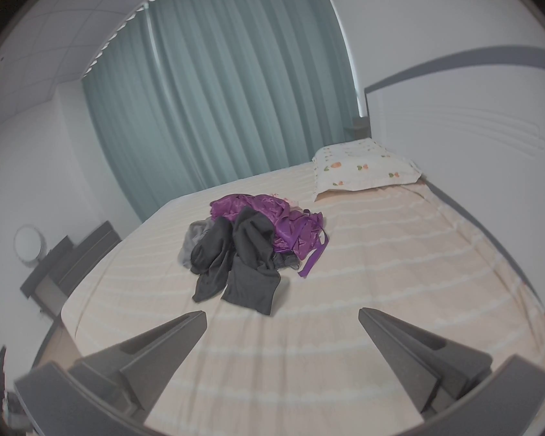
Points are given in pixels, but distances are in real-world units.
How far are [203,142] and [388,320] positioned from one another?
1.895 metres

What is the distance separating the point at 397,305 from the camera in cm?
22.7

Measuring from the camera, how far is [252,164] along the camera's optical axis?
5.371ft

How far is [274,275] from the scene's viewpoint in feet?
1.116

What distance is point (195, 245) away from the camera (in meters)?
0.503

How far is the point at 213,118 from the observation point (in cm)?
144.8

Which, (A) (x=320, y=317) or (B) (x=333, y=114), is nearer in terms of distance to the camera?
(A) (x=320, y=317)

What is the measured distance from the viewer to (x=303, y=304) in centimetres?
29.9

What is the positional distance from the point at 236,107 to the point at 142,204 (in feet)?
6.749

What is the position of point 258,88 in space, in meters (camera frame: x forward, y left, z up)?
(1.252, 0.125, 1.122)

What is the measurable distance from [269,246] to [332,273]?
0.176 meters

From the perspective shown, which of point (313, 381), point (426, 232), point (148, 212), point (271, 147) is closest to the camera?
point (313, 381)

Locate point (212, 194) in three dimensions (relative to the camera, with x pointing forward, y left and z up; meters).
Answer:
(1.245, 0.457, 0.182)

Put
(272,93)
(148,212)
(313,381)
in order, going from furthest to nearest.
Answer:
(148,212), (272,93), (313,381)

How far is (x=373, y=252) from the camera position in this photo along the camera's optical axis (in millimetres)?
349

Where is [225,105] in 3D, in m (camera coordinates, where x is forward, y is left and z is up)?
(1.368, 0.439, 1.043)

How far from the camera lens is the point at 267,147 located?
1527 mm

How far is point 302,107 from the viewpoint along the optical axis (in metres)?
1.305

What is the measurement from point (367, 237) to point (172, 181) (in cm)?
218.3

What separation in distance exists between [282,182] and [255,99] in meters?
0.922

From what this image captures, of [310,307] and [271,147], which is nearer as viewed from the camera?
[310,307]

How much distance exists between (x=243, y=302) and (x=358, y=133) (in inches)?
53.36
